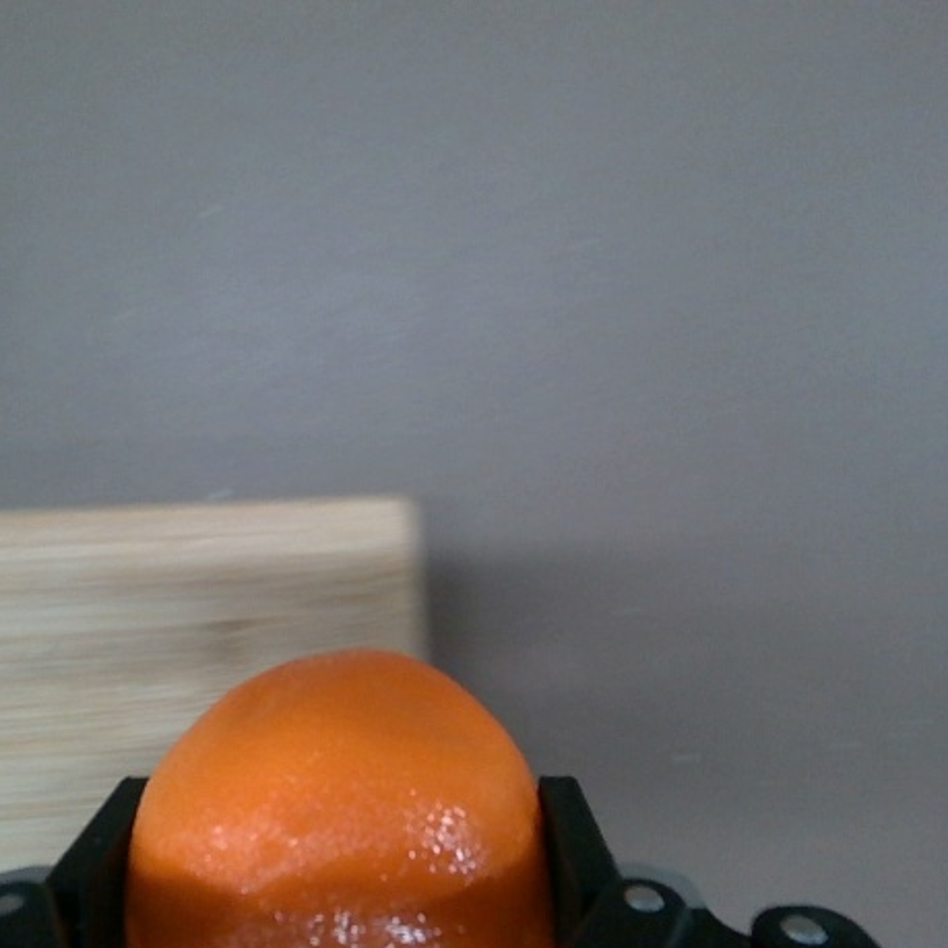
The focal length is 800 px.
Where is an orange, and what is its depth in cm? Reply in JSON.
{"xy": [335, 835], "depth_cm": 12.2}
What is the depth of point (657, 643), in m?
0.263
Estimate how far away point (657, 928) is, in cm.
10.3
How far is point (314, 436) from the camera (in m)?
0.252
